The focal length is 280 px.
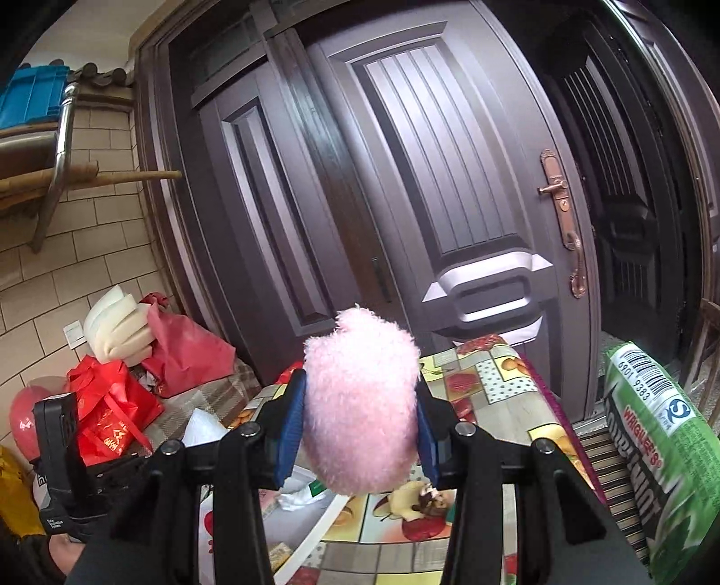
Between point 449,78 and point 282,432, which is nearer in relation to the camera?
point 282,432

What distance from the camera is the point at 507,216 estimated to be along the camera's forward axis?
812 mm

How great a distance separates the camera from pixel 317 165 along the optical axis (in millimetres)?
788

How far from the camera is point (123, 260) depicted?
2.832 feet

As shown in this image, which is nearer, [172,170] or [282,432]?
[282,432]

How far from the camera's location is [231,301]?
99.9 cm

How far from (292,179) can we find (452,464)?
1.047m

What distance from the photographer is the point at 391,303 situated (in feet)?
2.858

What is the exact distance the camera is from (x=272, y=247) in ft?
3.469

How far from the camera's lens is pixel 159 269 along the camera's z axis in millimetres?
1051

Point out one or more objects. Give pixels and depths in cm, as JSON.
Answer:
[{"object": "pink plush", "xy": [361, 406], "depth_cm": 10.3}]

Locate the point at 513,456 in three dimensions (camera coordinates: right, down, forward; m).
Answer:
(0.046, 0.045, 0.064)

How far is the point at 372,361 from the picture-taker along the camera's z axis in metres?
0.111

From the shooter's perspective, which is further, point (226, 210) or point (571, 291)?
point (226, 210)

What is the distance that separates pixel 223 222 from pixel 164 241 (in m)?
0.277

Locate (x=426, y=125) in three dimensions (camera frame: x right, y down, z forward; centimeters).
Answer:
(23.8, -61.0, 78.0)

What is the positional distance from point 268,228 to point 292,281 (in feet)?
0.765

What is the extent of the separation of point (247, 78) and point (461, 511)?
1.386m
